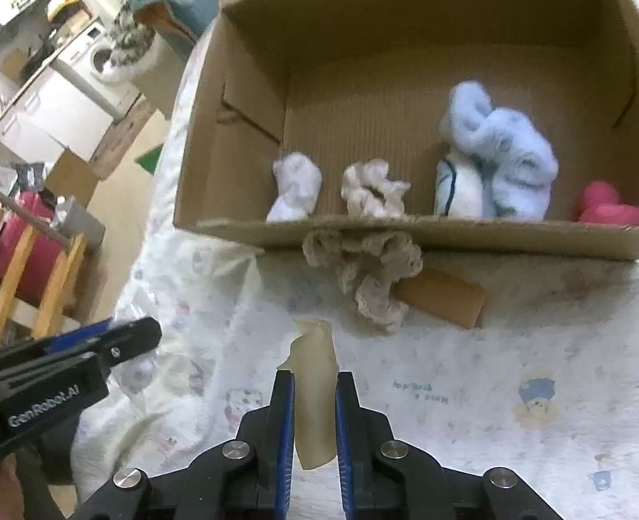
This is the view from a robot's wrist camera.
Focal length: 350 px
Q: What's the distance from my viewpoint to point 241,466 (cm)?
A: 6.7 cm
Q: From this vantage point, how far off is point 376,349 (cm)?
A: 20.2 cm
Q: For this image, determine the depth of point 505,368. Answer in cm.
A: 16.4 cm
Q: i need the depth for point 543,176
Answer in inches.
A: 6.2 in
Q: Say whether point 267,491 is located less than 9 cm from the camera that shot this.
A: Yep
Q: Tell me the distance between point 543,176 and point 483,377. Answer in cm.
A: 11.4 cm
